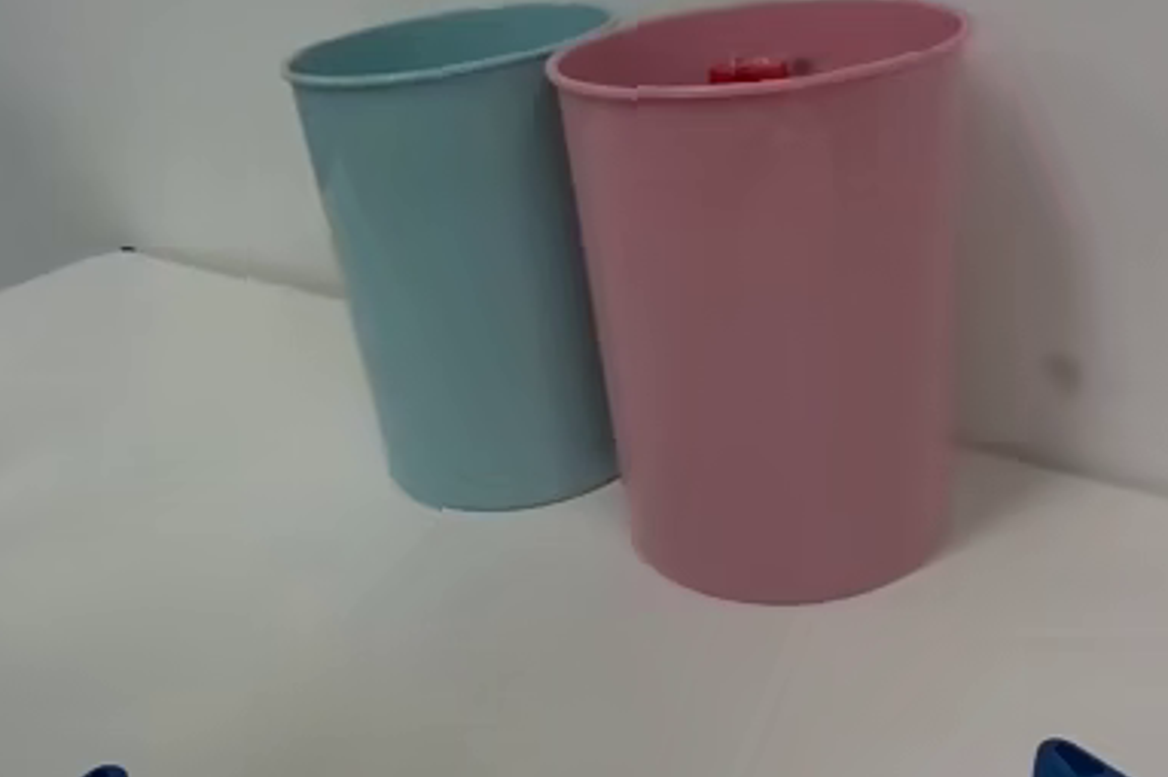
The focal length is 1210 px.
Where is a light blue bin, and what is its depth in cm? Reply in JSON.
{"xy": [443, 181], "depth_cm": 52.3}
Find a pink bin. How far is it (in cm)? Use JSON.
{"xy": [773, 315], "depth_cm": 44.9}
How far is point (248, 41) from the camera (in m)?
0.849
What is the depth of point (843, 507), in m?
0.491
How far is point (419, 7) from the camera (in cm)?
72.3
